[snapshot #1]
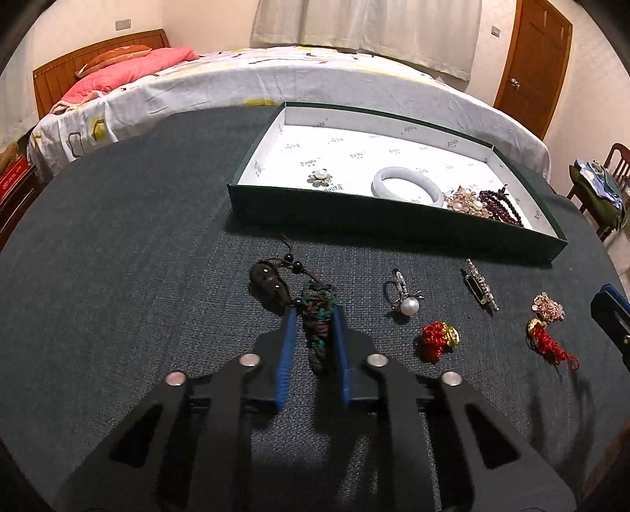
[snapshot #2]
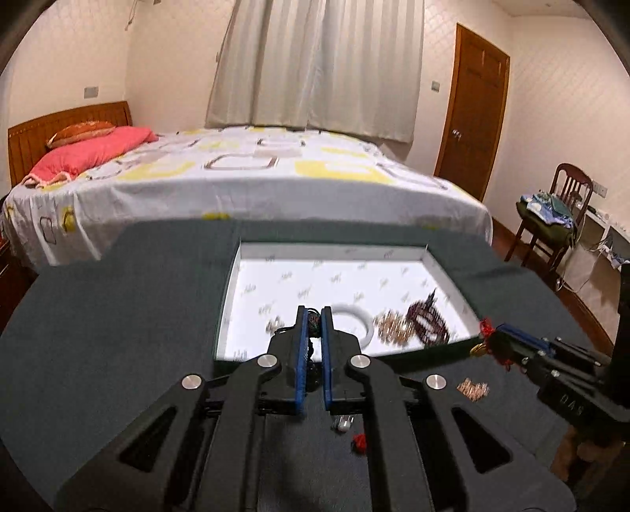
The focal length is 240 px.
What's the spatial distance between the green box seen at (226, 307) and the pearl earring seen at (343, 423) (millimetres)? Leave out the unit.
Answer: 180
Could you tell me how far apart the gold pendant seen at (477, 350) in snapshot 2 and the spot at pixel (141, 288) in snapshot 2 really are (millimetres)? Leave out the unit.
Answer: 414
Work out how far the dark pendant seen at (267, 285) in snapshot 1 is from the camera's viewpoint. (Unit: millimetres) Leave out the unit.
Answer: 134
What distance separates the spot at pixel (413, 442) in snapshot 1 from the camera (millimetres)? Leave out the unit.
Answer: 43
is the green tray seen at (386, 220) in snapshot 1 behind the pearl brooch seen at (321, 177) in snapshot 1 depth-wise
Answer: no
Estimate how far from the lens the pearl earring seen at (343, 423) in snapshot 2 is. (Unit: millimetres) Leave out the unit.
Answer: 174
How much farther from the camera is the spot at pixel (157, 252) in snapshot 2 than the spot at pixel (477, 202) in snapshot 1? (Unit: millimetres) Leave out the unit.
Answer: 190
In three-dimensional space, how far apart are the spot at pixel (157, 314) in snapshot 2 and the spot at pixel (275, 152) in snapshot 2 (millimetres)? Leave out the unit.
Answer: 747
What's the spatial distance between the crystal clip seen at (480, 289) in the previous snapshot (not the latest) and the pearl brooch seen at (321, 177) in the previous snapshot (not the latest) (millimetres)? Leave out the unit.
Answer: 161
